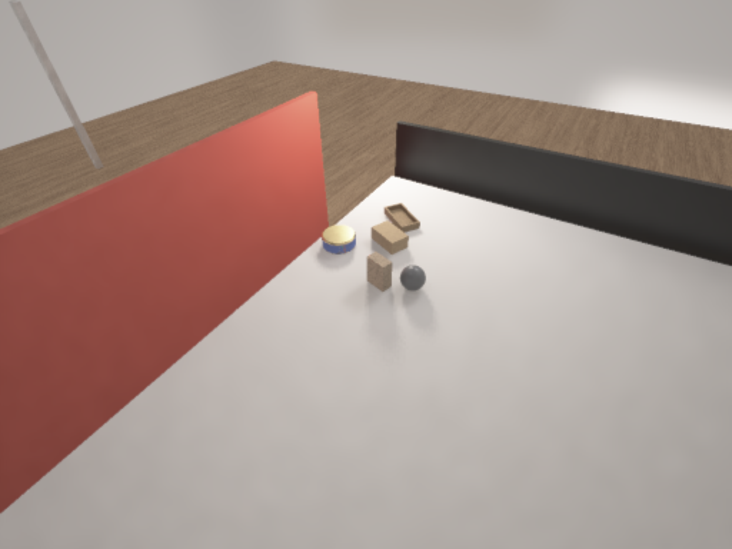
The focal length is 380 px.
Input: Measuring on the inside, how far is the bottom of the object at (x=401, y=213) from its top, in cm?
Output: 1.5
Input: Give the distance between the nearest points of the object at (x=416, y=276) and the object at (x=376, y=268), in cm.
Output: 1.8
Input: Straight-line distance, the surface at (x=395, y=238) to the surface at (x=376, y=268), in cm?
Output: 14.7
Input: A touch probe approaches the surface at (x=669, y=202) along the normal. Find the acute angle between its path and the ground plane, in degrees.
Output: 0
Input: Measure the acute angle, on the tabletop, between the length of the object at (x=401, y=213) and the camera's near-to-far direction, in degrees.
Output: 22
